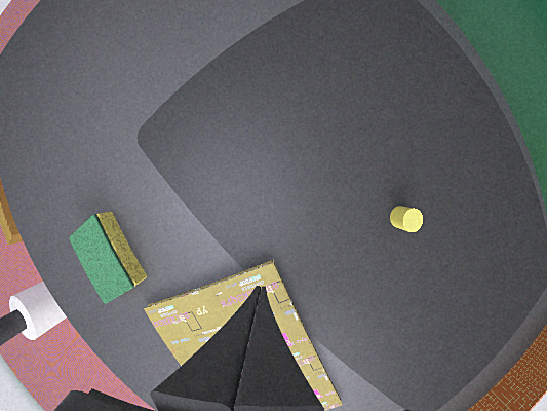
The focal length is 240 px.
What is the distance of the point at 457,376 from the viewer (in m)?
0.252

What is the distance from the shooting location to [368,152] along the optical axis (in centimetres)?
22.7

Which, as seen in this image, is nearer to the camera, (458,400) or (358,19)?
(358,19)

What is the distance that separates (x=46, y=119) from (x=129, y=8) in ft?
0.635

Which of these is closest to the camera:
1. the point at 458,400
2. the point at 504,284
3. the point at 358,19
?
the point at 358,19

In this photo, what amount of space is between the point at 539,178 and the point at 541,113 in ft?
0.655

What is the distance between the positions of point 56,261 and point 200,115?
0.948ft

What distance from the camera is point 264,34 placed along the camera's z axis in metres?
0.218

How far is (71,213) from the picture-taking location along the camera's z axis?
0.236 metres

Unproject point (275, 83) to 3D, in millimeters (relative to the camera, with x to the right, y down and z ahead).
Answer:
(1, -122, 223)

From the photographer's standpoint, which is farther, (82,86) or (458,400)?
(458,400)

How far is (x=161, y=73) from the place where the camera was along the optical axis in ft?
0.731

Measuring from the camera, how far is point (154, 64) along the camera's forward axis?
0.222 m

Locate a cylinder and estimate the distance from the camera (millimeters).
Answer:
(406, 218), 204 millimeters

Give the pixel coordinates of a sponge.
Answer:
(107, 256)

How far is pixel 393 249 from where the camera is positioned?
0.770ft

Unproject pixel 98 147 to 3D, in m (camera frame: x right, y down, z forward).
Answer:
(-0.207, -0.068, 0.230)

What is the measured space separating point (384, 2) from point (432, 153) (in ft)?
0.675

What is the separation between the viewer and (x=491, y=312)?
24.2cm
